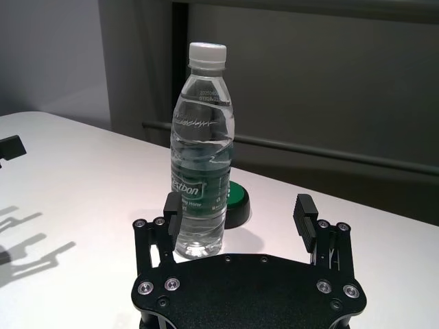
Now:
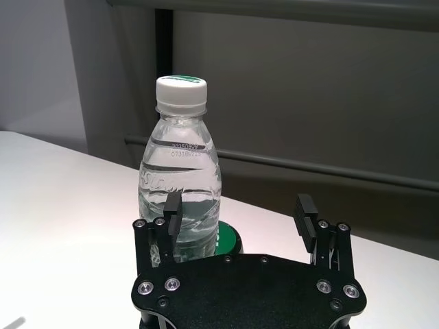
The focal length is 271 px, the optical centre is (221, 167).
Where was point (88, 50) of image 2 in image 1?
[115, 38]
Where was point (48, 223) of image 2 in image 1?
[83, 182]
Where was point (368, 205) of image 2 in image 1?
[370, 191]
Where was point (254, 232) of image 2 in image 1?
[261, 195]
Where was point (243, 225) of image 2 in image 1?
[252, 189]
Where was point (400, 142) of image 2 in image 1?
[402, 130]
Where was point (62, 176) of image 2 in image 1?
[92, 148]
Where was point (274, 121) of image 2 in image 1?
[282, 109]
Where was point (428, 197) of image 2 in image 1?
[428, 183]
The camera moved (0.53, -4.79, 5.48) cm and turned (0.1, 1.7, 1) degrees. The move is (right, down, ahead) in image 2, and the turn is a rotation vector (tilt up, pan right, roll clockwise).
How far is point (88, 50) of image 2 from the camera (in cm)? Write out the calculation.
Same point in image 1: (115, 38)
Lens distortion: small
Corrected for the turn = (115, 38) rotated by (-0.1, -1.7, -1) degrees = (103, 39)
Parallax in x = 103 - 88 = 15 px
Pixels from centre = 103 - 221 = -118 px
Depth = (focal length · move right - pixels from centre · move ahead) / parallax = (271 · 0.53 - (-118) · 5.48) / 15 = (143.63 - (-646.64)) / 15 = 790.27 / 15 = 52.7 cm
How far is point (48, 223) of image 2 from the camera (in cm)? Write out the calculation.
Same point in image 1: (83, 182)
Lens distortion: small
Corrected for the turn = (83, 182) rotated by (-0.1, -1.7, -1) degrees = (73, 185)
Parallax in y = 185 - 223 = -38 px
Pixels from centre = 185 - 167 = 18 px
Depth = (focal length · move down - pixels from centre · move ahead) / parallax = (271 · (-4.79) - 18 · 5.48) / (-38) = (-1298.09 - 98.64) / (-38) = -1396.73 / (-38) = 36.8 cm
